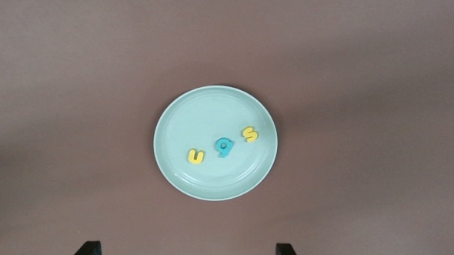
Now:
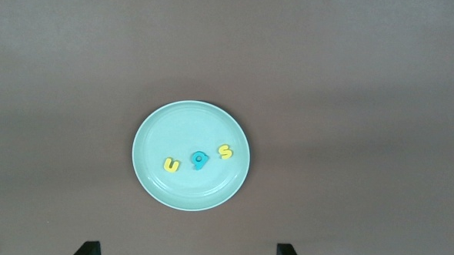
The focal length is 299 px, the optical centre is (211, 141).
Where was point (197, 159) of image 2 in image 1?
[222, 146]
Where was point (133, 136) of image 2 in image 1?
[152, 133]
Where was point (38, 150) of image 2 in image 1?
[57, 162]
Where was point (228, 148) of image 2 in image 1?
[252, 130]
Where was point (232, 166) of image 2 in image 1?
[259, 147]
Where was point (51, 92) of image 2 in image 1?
[59, 99]
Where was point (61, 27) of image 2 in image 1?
[58, 28]
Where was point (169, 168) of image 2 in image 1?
[194, 160]
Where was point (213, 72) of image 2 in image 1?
[226, 51]
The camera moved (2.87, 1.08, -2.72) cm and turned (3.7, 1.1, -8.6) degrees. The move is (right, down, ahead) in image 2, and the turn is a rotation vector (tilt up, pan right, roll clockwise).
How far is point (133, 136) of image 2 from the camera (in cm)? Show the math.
Match in image 1: (152, 133)
Lens distortion: small
Without the rotation = (152, 133) rotated by (-3.7, -1.1, 8.6) degrees = (146, 143)
Shift in x = 146 - 133 = 13 px
Pixels from centre = 146 - 211 = -65 px
Depth = (focal length · move right - pixels from centre · move ahead) / shift = (299 · 2.87 - (-65) · (-2.72)) / 13 = (858.13 - 176.8) / 13 = 681.33 / 13 = 52.4 cm
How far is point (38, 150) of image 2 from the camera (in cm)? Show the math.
Match in image 1: (57, 162)
Lens distortion: small
Without the rotation = (57, 162) rotated by (-3.7, -1.1, 8.6) degrees = (46, 158)
Shift in x = 46 - 38 = 8 px, too small to triangulate
Estimated depth ≈ 52.9 cm
